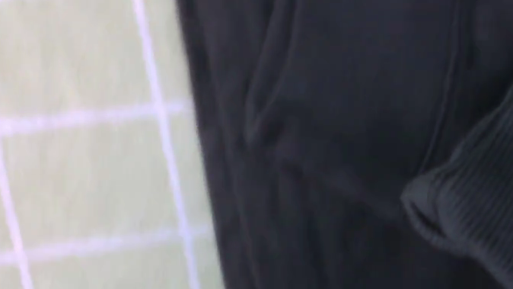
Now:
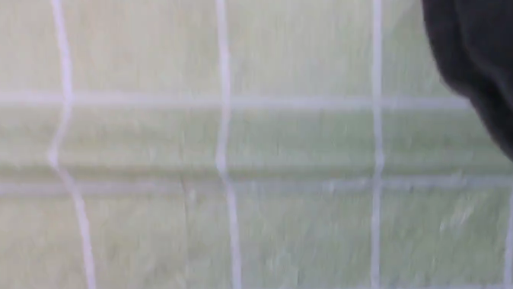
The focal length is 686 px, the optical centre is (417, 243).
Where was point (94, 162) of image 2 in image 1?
out of view
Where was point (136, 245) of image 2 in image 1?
out of view
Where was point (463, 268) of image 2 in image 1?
out of view
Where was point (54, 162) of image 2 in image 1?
out of view
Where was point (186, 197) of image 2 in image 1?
out of view
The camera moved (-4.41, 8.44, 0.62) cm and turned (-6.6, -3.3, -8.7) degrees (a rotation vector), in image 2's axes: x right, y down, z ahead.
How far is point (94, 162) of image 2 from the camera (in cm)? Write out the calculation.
Same point in image 1: out of view, so can't triangulate
Estimated depth: about 22.0 cm
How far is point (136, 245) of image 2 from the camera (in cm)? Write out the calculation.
Same point in image 1: out of view, so can't triangulate
Estimated depth: about 23.1 cm
